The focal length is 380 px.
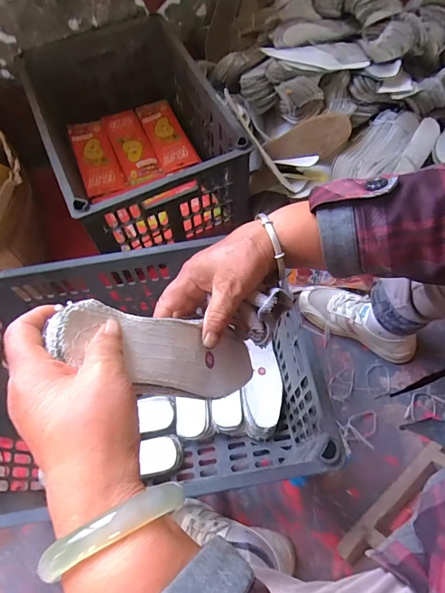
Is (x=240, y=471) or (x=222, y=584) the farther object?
(x=240, y=471)

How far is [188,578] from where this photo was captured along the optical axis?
17.4 cm

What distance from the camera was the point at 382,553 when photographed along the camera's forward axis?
0.340 meters

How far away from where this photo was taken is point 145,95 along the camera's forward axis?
1.024 meters

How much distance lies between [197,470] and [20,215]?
0.589 metres

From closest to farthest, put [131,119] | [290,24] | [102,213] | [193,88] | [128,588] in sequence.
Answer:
[128,588], [102,213], [290,24], [193,88], [131,119]

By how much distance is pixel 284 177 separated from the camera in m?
0.774

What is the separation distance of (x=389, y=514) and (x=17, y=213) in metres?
0.850

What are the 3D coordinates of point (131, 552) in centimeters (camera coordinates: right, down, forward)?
(-4.1, 11.5, 16.8)

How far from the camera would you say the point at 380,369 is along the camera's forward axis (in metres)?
0.757

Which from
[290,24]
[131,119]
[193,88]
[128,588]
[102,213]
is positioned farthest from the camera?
[131,119]

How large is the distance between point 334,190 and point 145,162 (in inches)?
28.77

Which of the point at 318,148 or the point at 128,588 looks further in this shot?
the point at 318,148

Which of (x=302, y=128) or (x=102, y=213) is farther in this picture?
(x=302, y=128)

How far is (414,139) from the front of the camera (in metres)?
0.741

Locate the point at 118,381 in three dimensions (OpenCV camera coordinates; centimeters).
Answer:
(-5.8, 4.7, 20.8)

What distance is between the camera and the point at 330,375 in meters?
0.751

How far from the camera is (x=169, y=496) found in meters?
0.194

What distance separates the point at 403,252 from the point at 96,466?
0.280 m

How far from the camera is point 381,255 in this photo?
0.319 meters

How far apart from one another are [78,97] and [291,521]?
3.487ft

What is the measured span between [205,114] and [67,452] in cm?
82.3

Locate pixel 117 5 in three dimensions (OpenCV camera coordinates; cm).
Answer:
(-25.0, -69.2, 89.3)
